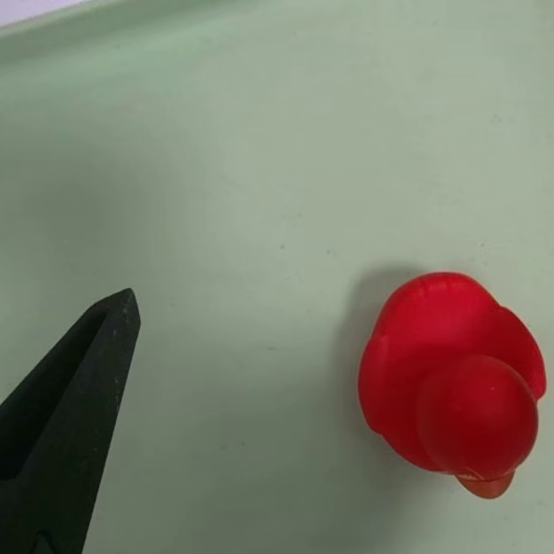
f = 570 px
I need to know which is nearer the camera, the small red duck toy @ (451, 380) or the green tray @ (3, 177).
the small red duck toy
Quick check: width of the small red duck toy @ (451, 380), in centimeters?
4.3 centimeters
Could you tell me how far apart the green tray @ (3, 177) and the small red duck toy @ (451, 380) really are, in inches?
5.7 inches
